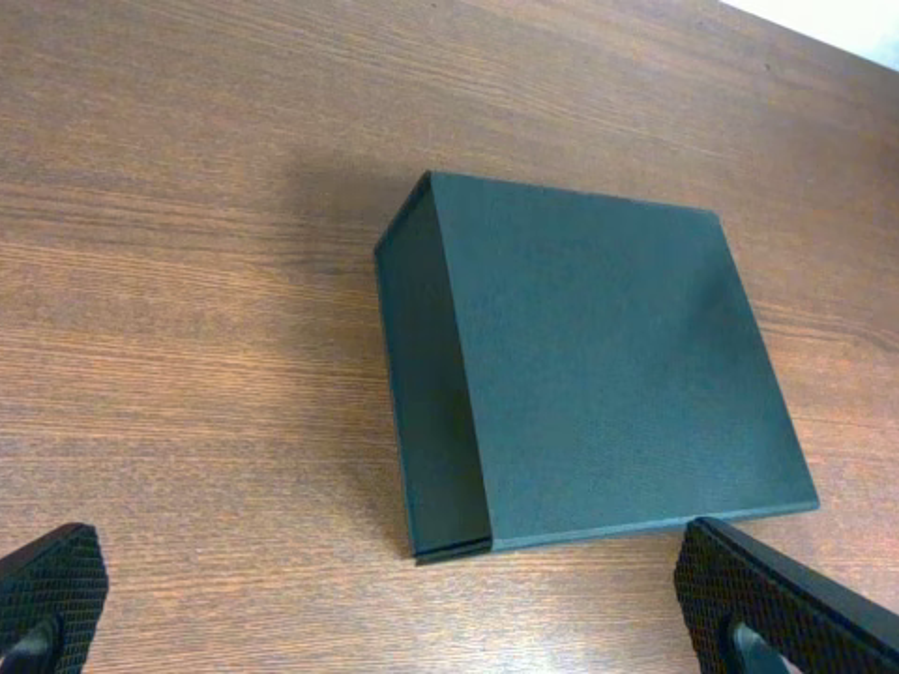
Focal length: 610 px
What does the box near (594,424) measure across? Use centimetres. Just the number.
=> 21.5
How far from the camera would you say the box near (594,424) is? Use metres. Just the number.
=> 0.281
